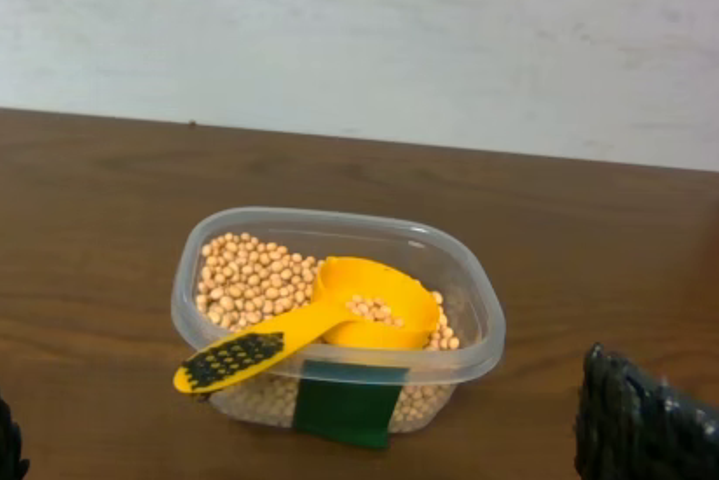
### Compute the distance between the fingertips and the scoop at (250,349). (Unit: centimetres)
13.0 centimeters

